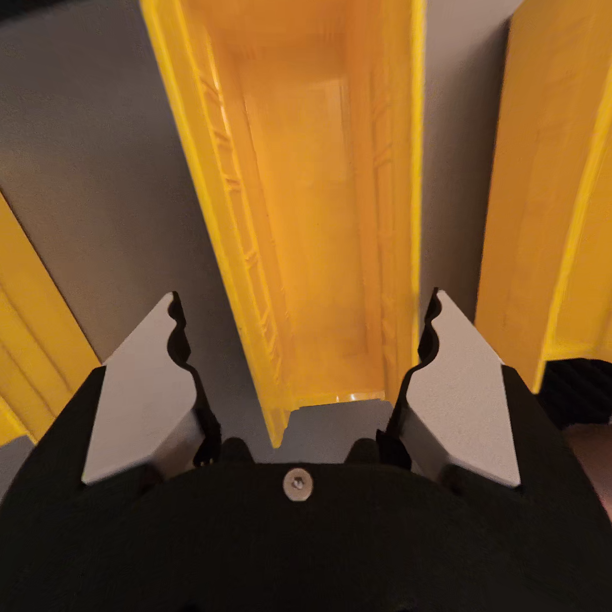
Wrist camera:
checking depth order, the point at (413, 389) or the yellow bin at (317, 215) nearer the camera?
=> point at (413, 389)
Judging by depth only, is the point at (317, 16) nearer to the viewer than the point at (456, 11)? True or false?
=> True.
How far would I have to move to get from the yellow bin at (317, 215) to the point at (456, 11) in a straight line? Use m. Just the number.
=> 0.174
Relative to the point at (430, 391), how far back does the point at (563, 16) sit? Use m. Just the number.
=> 0.076
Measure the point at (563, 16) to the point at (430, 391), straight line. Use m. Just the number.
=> 0.235
